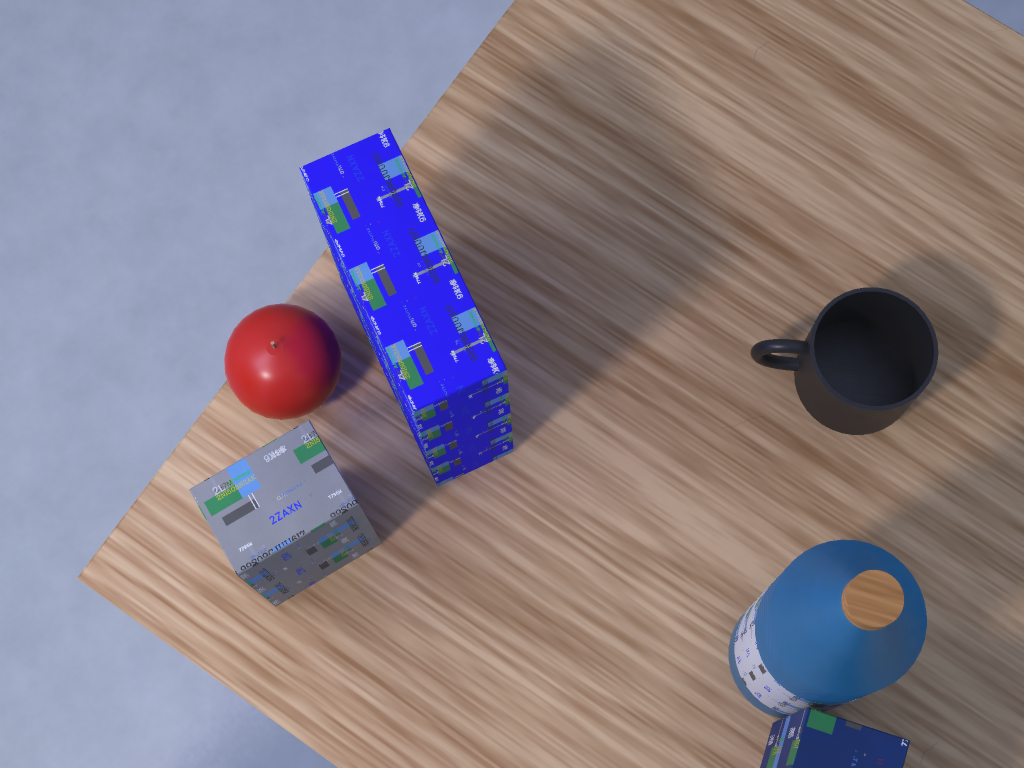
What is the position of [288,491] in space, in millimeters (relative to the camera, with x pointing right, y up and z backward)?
(-140, -68, -1059)

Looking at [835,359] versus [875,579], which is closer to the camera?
[875,579]

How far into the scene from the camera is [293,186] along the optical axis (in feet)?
6.818

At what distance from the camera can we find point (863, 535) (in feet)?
3.942

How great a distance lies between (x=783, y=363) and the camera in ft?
3.973

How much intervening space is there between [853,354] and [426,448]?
341mm

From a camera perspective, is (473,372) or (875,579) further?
(473,372)

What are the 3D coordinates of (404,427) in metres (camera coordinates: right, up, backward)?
(-0.078, -0.032, -1.228)

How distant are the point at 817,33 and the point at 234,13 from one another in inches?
41.07

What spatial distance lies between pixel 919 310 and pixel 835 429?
110 mm

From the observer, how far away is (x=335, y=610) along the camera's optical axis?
3.921ft

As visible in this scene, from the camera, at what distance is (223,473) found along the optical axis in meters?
1.062

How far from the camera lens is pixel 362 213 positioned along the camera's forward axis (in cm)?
102.6

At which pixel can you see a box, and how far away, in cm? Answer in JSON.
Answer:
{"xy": [413, 305], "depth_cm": 101.0}

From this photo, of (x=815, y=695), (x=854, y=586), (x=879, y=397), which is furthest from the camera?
(x=879, y=397)

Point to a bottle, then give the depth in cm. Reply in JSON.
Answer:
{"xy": [829, 630], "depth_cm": 91.4}

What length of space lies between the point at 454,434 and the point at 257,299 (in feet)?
3.271

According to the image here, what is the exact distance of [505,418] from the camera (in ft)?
3.656

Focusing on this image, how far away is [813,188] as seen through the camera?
49.95 inches
